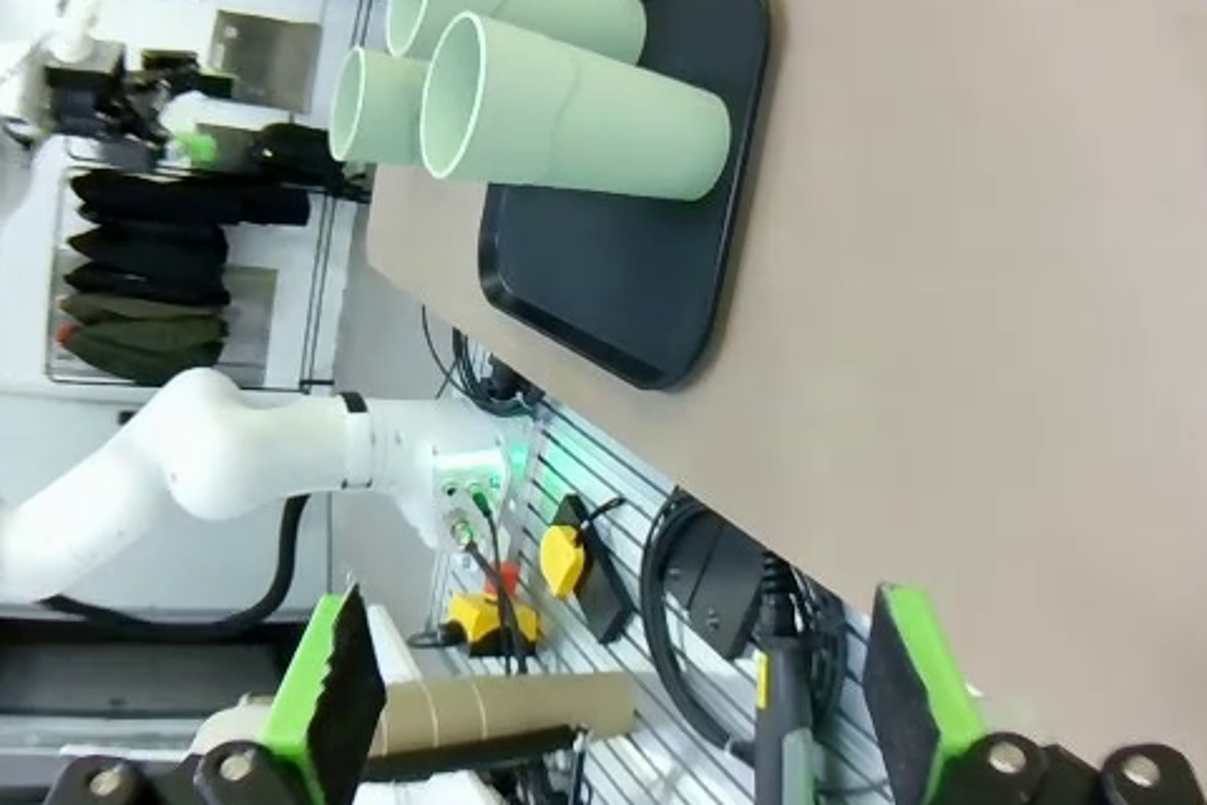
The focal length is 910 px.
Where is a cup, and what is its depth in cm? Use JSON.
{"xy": [529, 109], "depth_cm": 43.5}
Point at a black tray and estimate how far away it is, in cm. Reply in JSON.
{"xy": [619, 277], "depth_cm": 60.5}
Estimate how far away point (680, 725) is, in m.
0.755
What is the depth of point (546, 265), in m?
0.698
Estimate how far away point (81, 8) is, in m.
0.649
